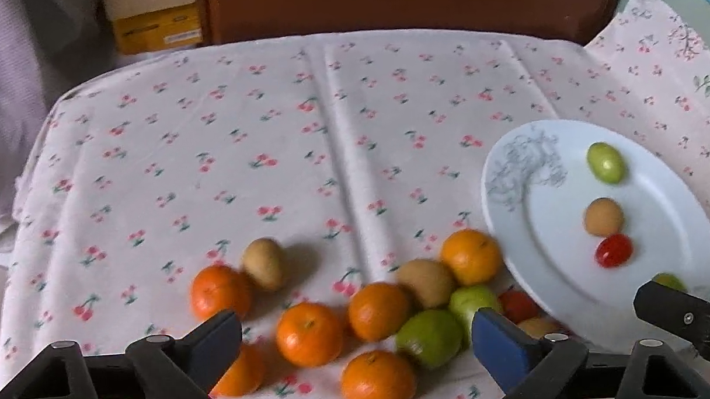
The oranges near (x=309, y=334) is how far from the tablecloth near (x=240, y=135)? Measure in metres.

0.174

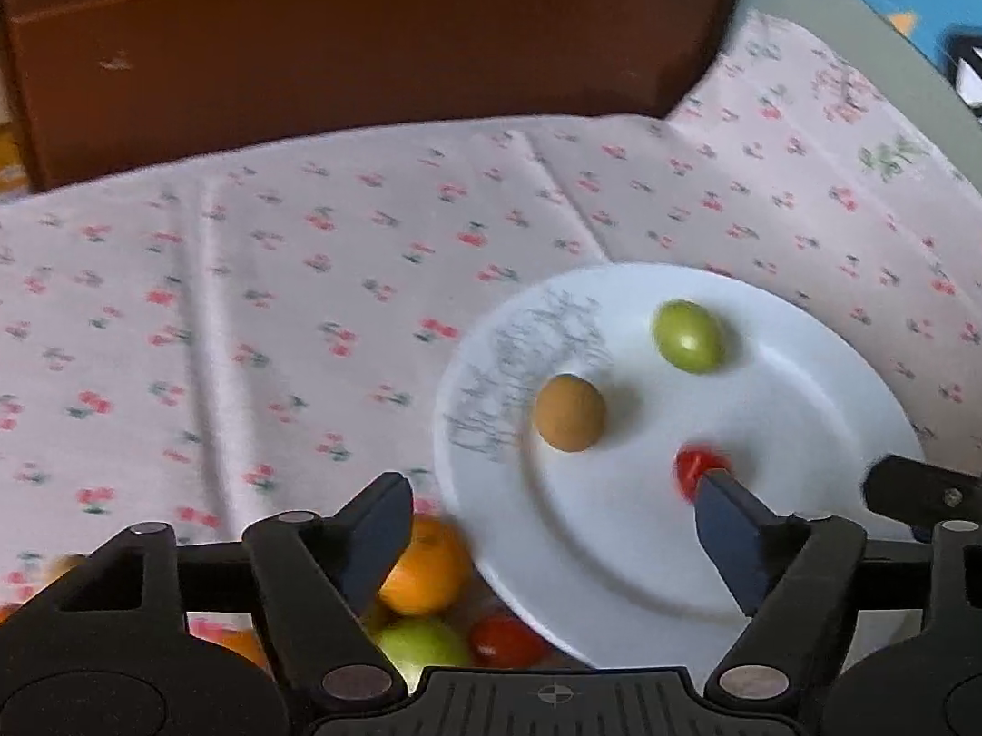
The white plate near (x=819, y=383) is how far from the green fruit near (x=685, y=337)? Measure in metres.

0.073

